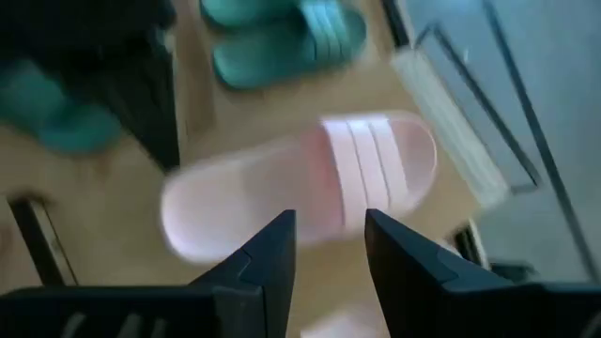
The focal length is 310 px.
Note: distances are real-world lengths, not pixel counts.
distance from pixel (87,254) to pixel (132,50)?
Approx. 29.5cm.
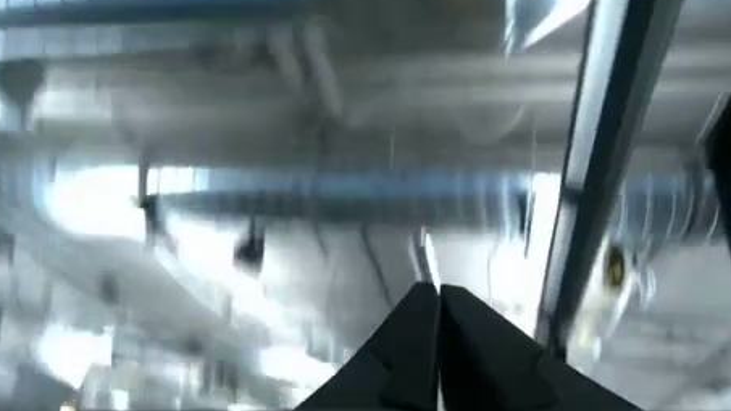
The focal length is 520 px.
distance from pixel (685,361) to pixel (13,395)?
Approx. 473.9cm.
